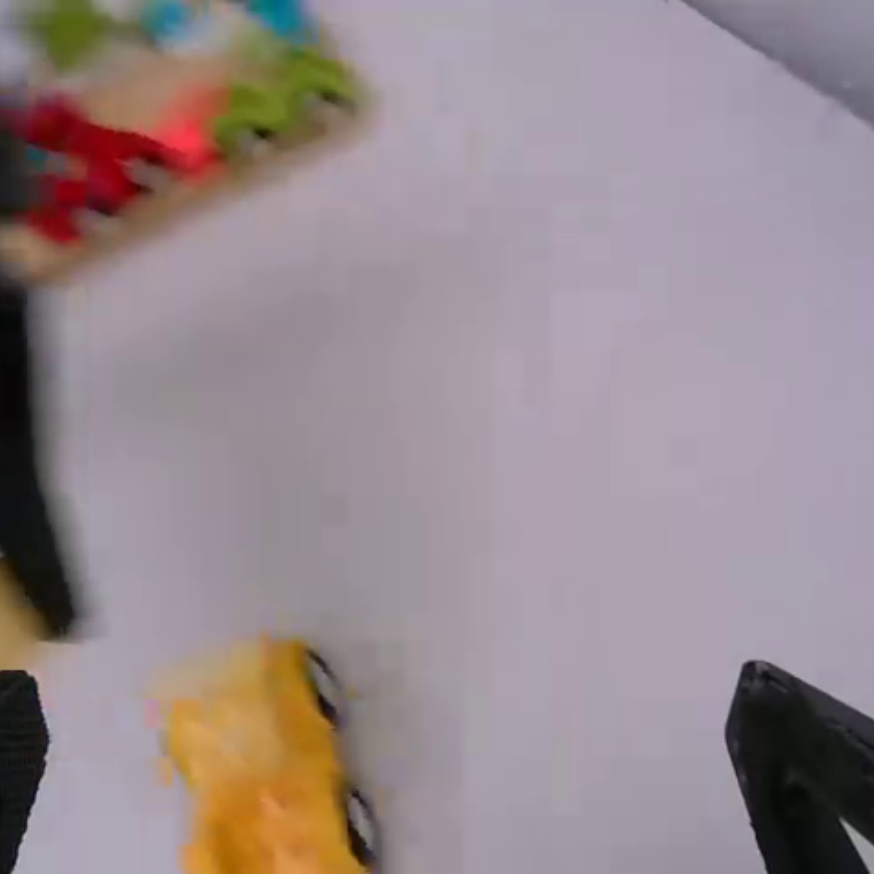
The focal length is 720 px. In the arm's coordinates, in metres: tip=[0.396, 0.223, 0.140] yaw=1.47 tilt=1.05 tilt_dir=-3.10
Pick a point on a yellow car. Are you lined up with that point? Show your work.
Yellow car: at (250, 732)
Going straight down, the gripper lands at: (517, 828)
Offset right in the picture ≈ -0.082 m
Offset up in the picture ≈ 0.028 m
Picture right, in the arm's axes = (cos(yaw), sin(yaw)) = (cos(1.47), sin(1.47)) = (0.101, 0.995)
Picture up, in the arm's axes = (-sin(yaw), cos(yaw)) = (-0.995, 0.101)
Move = offset right × picture right + offset up × picture up = -0.082 × (0.101, 0.995) + 0.028 × (-0.995, 0.101) = (-0.036, -0.079) m
New position = tip + move = (0.396, 0.223) + (-0.036, -0.079) = (0.360, 0.144) m
Distance to move = √((-0.036)² + (-0.079)²) = 0.087 m
Lined up (within 0.02 m)? 0.087 ≥ 0.02, so no
